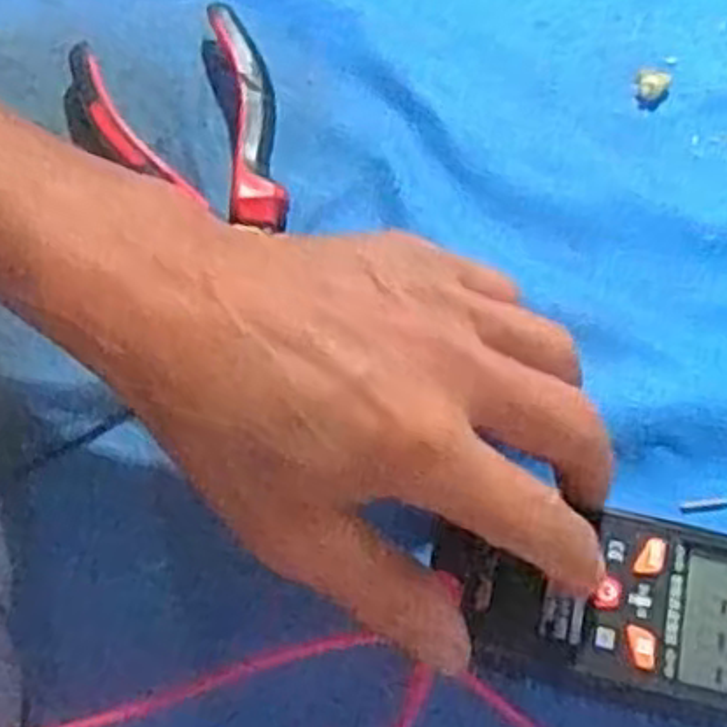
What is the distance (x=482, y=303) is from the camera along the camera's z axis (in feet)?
1.068

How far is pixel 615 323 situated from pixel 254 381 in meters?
0.172

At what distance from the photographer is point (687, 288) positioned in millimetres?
427

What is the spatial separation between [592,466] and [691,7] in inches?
9.86

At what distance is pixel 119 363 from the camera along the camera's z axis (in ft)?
0.996

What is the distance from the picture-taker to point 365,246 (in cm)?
32.6

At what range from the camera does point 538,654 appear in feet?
1.157

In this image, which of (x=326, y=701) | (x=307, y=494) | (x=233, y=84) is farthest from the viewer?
(x=233, y=84)

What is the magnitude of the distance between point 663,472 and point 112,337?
0.203 metres

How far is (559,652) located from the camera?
352mm

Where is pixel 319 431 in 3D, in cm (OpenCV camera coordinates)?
(-1.2, 1.7, 28.9)

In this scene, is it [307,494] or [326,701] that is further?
[326,701]

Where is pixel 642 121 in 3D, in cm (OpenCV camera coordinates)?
(11.5, -10.1, 45.5)

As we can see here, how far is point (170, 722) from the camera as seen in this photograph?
0.359 meters

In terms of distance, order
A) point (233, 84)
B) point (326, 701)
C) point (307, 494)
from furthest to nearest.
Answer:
1. point (233, 84)
2. point (326, 701)
3. point (307, 494)

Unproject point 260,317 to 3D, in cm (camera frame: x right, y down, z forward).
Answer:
(-2.9, -1.3, 30.3)

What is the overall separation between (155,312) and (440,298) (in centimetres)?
8.1

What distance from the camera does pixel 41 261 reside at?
302 millimetres

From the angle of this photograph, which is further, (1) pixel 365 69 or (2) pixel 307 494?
(1) pixel 365 69

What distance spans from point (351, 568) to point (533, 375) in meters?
0.075

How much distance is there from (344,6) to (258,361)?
9.08 inches

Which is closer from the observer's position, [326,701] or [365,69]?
[326,701]

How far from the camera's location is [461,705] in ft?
1.178
